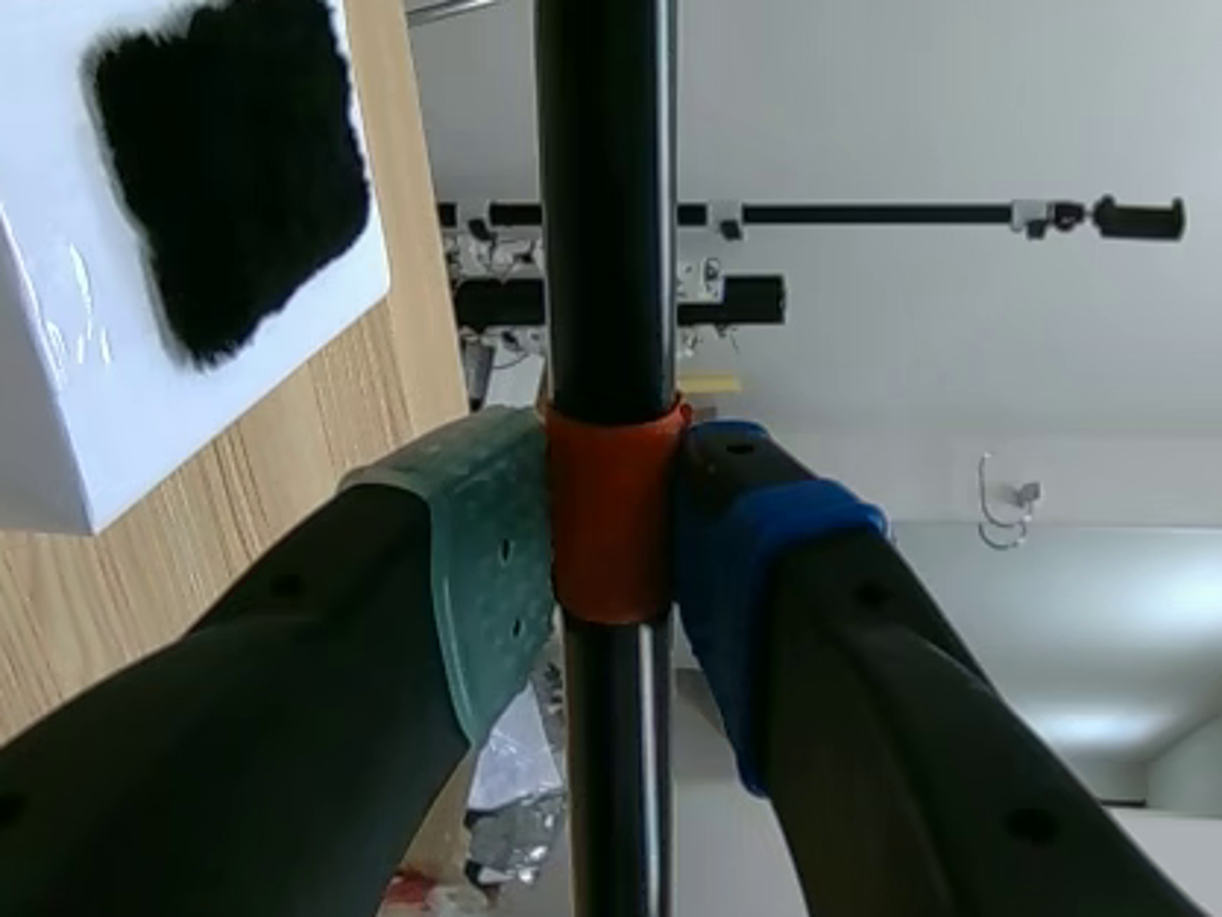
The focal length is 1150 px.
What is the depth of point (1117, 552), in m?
2.46
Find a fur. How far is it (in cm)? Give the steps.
Position in the image: (230, 168)
Endpoints: (193, 8), (292, 296)
Size in pixels = √((292 − 193)² + (296 − 8)²) = 305 px
Real size ≈ 7.2 cm
Depth = focal length × real size ÷ size in pixels = 1150 × 7.2 ÷ 305 = 27.1 cm
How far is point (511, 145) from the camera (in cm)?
185.1
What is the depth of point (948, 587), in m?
2.49
